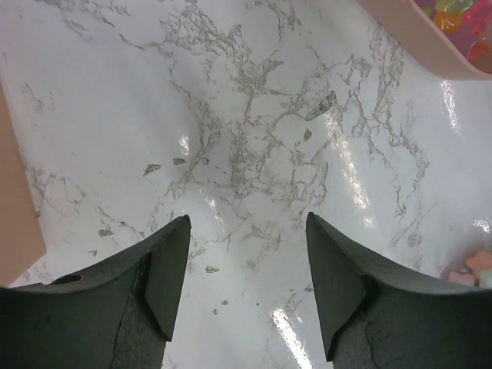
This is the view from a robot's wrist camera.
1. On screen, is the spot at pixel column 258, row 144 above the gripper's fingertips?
yes
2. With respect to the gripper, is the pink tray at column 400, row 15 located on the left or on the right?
right
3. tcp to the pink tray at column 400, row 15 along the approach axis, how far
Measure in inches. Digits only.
3.8
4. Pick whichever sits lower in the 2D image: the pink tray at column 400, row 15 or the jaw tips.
the jaw tips
